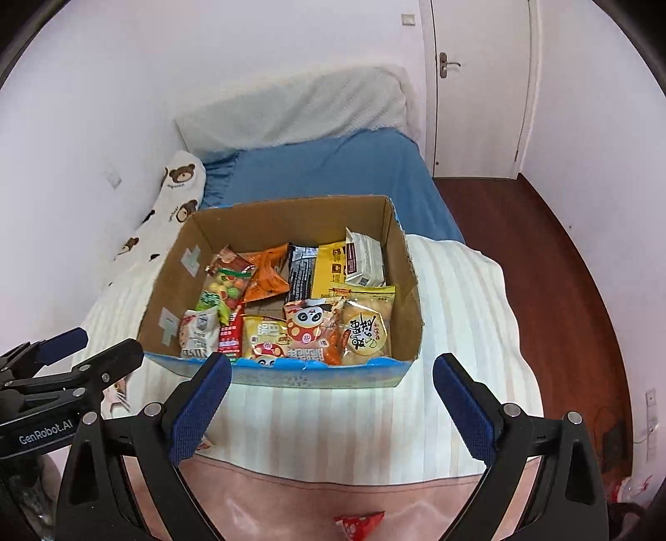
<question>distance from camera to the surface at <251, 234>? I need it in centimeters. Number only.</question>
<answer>46.3</answer>
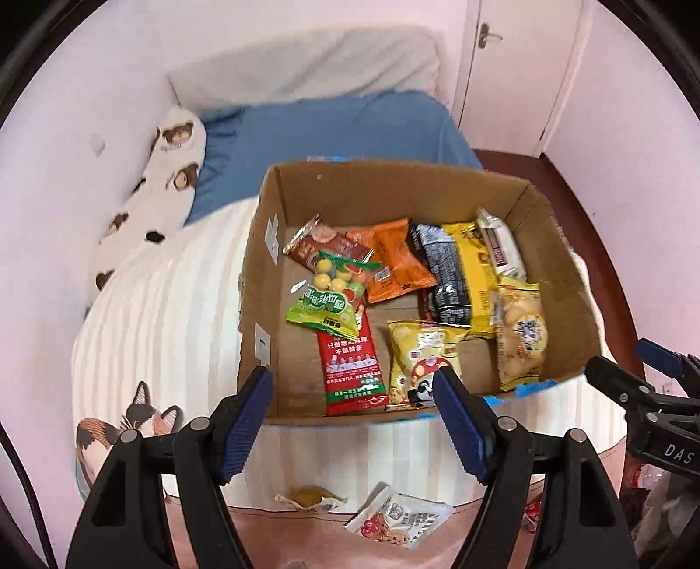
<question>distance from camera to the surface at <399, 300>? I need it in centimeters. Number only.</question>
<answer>31.4</answer>
